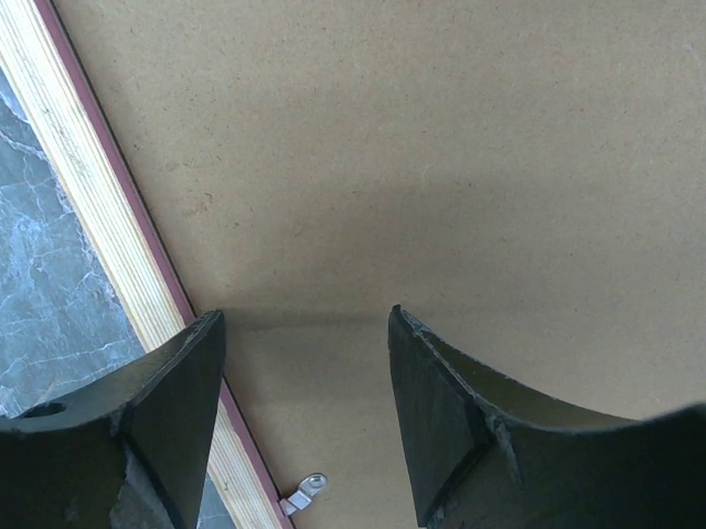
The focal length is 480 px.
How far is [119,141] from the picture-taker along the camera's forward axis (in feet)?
0.44

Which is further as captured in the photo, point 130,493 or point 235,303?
point 235,303

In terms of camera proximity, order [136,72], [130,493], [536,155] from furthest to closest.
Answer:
[536,155] → [136,72] → [130,493]

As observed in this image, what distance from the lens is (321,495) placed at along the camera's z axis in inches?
7.13

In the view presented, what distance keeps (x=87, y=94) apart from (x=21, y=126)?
0.03 m

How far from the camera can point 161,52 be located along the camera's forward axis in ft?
0.41

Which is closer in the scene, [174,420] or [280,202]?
[174,420]

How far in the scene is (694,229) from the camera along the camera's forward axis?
16.7 cm

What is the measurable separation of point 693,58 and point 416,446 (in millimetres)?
138

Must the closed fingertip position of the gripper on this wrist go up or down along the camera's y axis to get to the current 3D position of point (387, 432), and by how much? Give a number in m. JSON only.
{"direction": "down", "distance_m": 0.045}

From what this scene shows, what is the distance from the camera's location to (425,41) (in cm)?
13.6

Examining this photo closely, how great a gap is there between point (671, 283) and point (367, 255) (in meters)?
0.11

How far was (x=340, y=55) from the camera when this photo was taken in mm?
133

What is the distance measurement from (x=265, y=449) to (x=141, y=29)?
0.467ft

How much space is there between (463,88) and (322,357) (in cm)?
9.6

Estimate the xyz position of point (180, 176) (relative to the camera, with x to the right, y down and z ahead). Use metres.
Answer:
(-0.051, -0.026, 0.137)

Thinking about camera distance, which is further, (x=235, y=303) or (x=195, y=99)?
(x=235, y=303)

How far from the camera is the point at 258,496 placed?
166 mm

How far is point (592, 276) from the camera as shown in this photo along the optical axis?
6.57 inches

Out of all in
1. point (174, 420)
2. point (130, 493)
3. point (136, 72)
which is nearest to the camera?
point (130, 493)

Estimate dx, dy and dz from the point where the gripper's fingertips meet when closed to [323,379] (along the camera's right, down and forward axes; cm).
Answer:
(0.5, 2.3, 1.7)

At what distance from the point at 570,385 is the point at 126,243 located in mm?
161

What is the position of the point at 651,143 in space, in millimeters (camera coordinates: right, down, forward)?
(91, -37, 155)

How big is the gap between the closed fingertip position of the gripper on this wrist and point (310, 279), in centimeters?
1.3

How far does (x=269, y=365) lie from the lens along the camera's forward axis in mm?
161

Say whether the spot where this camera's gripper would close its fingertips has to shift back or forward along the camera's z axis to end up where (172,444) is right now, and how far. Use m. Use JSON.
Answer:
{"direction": "back", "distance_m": 0.061}

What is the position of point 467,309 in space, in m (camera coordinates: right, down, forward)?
(0.038, 0.015, 0.164)
